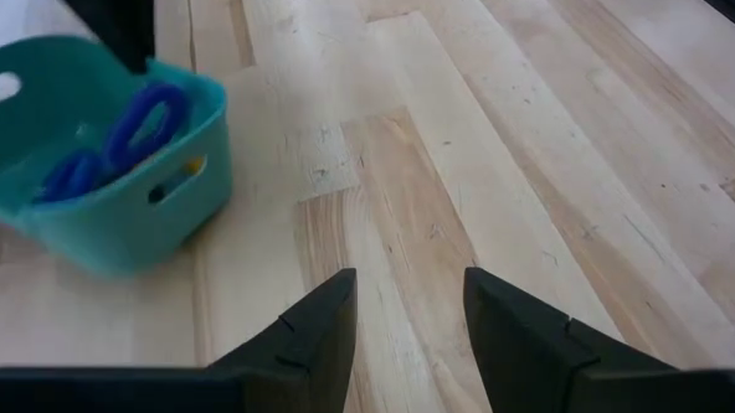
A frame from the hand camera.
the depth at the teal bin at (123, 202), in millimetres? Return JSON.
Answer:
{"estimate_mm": 161}
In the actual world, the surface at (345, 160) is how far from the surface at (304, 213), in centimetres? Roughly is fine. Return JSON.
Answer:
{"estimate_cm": 4}
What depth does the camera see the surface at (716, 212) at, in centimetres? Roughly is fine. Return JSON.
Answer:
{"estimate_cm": 20}
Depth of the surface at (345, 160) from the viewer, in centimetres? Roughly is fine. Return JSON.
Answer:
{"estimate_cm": 24}
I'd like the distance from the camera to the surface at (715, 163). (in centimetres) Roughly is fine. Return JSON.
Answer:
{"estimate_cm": 21}
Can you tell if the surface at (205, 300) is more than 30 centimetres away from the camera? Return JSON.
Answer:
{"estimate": false}
